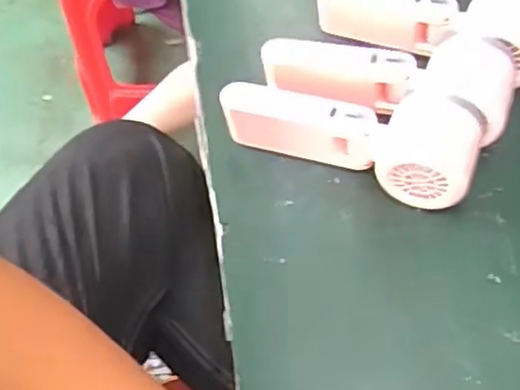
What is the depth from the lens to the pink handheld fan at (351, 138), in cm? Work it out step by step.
Edge pixels: (224, 87), (475, 171)
Real size across the line of sight ~ 17.2 cm
Size in the image = sqrt((475 - 224)**2 + (171 - 87)**2) = 265 px
Focal length ~ 630 px
Distance = focal length * real size / size in the image = 630 * 17.2 / 265 = 40.9 cm
